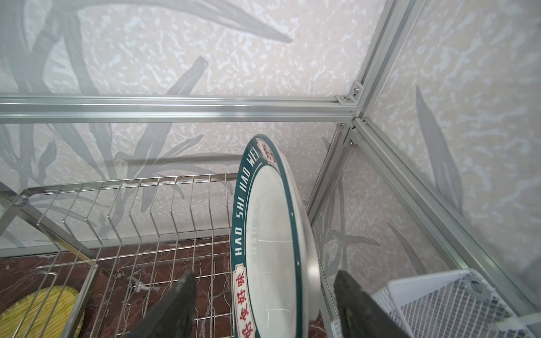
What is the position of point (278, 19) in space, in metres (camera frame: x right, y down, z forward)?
(0.021, -0.198, 0.265)

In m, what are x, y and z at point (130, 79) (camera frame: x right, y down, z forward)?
(-0.204, -0.131, 0.292)

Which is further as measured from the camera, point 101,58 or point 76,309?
point 76,309

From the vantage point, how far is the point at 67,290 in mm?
430

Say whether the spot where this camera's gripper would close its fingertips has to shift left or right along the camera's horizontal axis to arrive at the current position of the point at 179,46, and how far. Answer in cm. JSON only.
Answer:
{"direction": "left", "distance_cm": 11.8}

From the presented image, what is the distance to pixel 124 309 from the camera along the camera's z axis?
0.43m

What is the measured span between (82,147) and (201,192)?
9.55 inches

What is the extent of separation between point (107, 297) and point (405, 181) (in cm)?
64.5

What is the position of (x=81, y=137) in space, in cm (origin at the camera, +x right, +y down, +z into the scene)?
(-33.0, -5.6, 34.4)

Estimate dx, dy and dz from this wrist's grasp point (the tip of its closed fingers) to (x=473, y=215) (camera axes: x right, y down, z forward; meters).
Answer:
(0.230, -0.005, 0.113)

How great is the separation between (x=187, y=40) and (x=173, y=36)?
0.060ft

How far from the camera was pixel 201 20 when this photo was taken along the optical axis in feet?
0.84

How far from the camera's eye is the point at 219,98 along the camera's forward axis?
311 mm

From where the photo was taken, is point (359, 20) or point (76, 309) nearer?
point (359, 20)

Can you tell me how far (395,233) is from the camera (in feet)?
1.01

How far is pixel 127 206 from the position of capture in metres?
0.48

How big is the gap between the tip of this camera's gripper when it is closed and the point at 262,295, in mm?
137

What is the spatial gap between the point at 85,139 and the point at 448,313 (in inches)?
23.63

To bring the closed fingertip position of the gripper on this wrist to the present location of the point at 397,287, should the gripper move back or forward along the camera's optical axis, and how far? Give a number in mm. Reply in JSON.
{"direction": "forward", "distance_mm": 74}

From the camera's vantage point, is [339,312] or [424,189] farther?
[424,189]

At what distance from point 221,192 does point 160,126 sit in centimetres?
21.3

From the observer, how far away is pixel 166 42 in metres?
0.27

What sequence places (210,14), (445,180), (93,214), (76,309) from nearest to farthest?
(445,180) < (210,14) < (76,309) < (93,214)

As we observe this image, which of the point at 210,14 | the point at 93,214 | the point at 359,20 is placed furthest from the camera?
the point at 93,214

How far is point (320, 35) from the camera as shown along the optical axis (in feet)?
0.93

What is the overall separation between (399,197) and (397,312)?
0.15 meters

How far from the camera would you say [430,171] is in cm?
24.9
